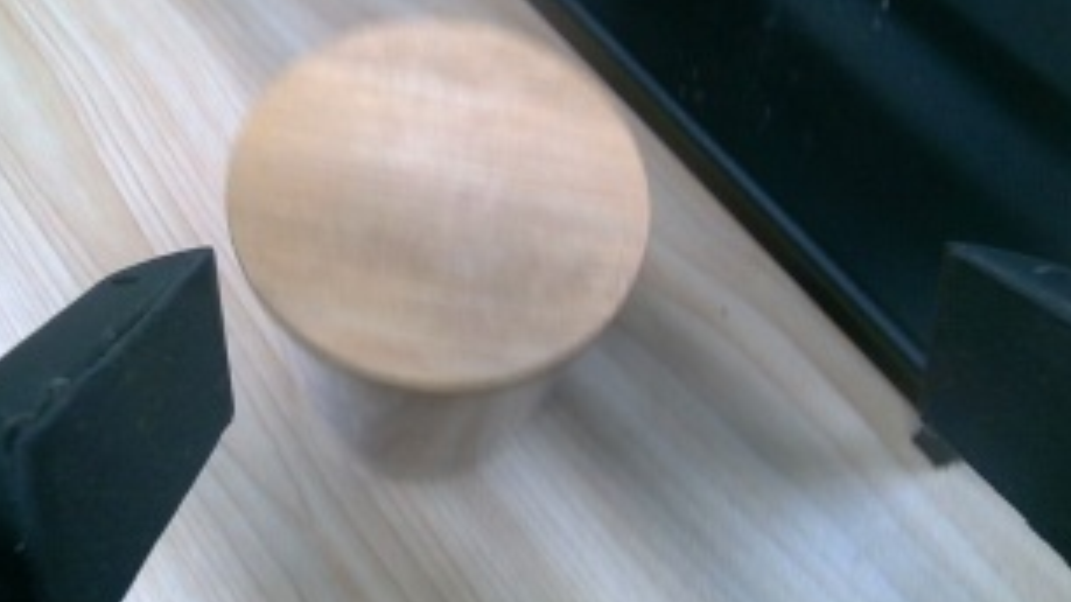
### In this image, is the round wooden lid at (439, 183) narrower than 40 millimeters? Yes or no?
no

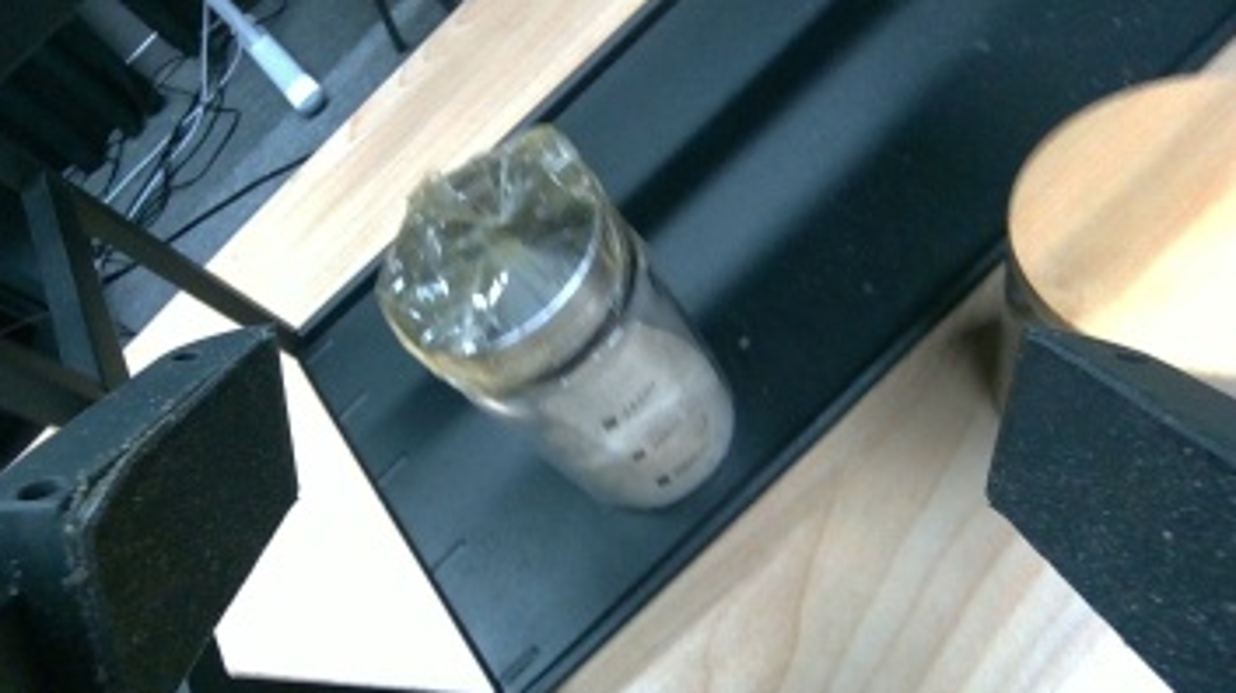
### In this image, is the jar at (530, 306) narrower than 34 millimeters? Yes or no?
no

